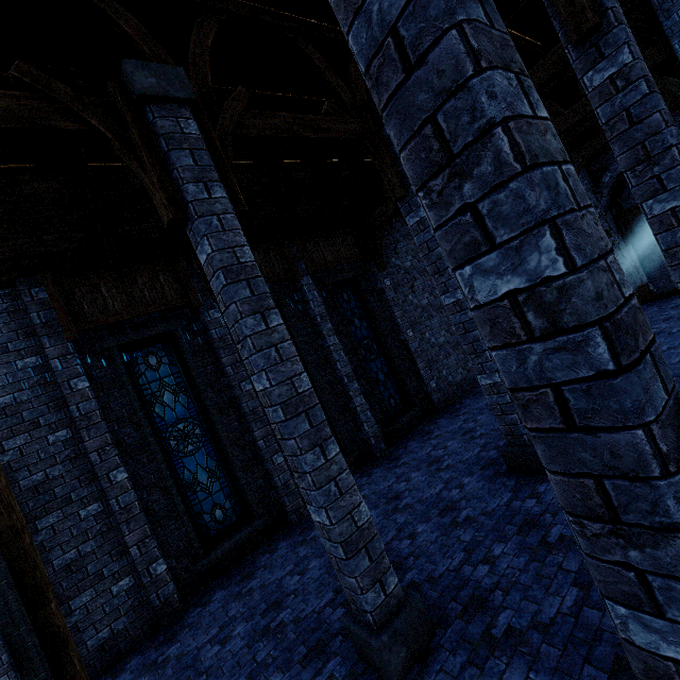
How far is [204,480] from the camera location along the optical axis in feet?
25.7

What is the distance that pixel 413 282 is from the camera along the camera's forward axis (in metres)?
12.7

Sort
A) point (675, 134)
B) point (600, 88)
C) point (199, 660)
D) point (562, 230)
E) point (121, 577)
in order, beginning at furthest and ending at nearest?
point (121, 577)
point (199, 660)
point (600, 88)
point (675, 134)
point (562, 230)

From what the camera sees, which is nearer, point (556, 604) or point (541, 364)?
point (541, 364)

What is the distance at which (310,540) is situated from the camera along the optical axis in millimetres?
7164

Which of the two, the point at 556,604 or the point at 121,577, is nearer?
the point at 556,604

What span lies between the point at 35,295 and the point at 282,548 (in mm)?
7164

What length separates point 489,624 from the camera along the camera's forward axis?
3758 mm

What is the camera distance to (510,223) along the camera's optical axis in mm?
1318

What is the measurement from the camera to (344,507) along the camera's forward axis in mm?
3766

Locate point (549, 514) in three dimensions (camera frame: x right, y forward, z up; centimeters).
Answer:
(305, 495, -254)

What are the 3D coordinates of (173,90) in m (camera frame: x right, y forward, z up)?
(-1.90, 3.89, 2.85)

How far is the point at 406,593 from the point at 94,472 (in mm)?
6030

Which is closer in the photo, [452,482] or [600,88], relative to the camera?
[600,88]

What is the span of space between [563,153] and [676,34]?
1055 centimetres

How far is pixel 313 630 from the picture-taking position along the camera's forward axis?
4.75 m

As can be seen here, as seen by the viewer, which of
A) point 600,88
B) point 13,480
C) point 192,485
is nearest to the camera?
point 600,88

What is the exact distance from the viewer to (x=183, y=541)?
712cm

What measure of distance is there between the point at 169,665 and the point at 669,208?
9.23m

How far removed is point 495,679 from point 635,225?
83.0 feet

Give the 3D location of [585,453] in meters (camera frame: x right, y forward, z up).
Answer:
(1.00, 1.39, -0.46)

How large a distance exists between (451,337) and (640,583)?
12.1 m

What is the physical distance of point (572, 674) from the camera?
300 cm
